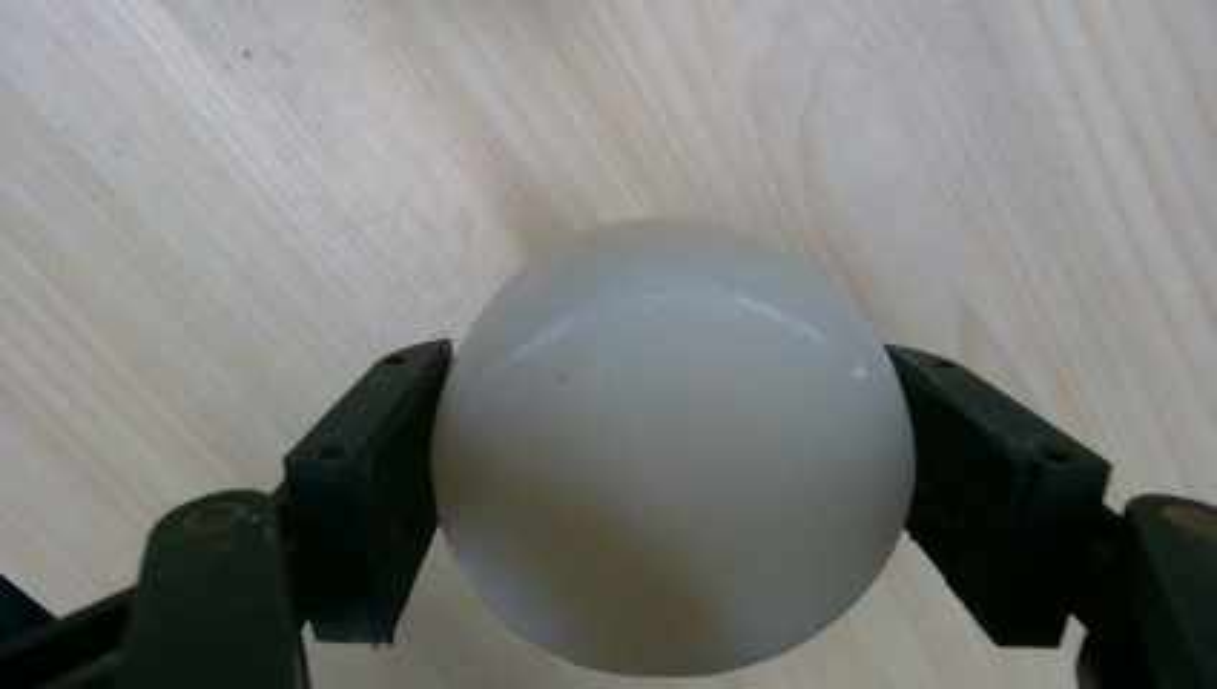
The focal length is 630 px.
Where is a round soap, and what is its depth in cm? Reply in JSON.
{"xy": [673, 446], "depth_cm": 7.5}
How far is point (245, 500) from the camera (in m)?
0.066
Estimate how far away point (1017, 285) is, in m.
0.157
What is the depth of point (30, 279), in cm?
15.0
